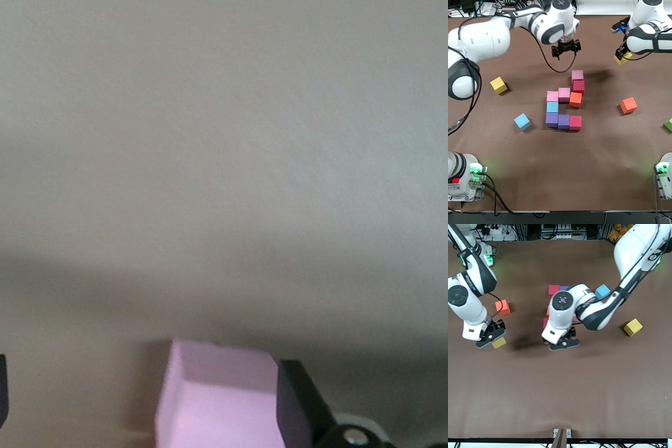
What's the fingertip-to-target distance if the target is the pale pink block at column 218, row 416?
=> 8.6 cm from the fingertips.
